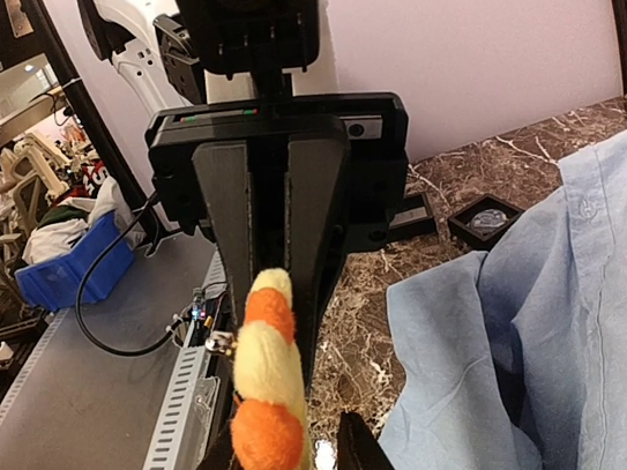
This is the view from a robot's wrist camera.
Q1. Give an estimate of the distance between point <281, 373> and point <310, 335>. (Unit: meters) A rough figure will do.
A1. 0.04 m.

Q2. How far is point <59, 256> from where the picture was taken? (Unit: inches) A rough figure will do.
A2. 23 in.

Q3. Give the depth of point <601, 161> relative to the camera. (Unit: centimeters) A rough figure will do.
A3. 22 cm.

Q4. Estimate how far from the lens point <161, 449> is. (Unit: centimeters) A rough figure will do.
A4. 33 cm.

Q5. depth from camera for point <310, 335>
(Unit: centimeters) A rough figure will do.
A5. 11 cm.

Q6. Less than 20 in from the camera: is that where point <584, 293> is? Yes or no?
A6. Yes.

